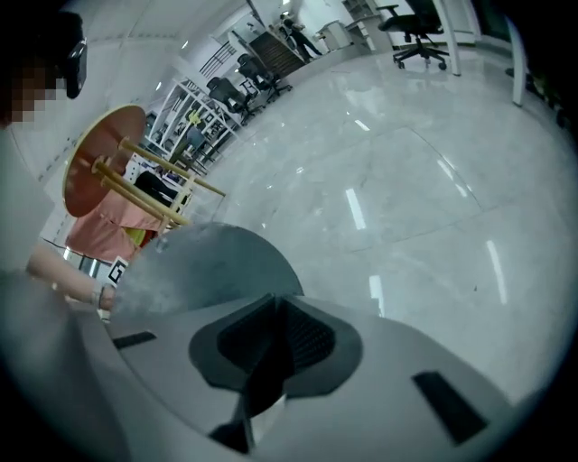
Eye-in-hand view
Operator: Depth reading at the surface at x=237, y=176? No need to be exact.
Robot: Around 0.99 metres.
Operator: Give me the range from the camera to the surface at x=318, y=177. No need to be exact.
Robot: About 0.46 metres.
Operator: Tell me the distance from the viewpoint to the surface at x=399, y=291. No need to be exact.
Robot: That's 0.20 metres.
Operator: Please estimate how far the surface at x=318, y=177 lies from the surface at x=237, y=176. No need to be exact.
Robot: Looks like 0.75 metres.
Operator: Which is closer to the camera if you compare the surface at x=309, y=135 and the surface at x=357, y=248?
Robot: The closer one is the surface at x=357, y=248.
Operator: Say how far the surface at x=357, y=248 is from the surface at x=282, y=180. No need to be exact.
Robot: Approximately 0.43 metres.
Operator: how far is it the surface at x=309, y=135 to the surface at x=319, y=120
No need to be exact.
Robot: Around 0.16 metres.
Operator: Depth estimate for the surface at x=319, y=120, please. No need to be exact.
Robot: Looks like 0.67 metres.
